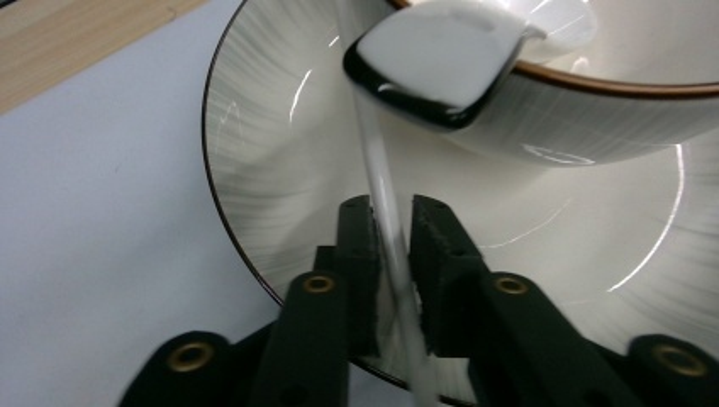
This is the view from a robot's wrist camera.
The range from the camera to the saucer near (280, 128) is 5.2 inches.
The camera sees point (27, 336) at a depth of 4.8 inches.
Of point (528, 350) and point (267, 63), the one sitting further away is point (267, 63).
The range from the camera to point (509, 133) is 3.1 inches.
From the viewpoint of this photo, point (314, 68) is 5.6 inches away.
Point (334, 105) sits 5.5 inches from the camera.
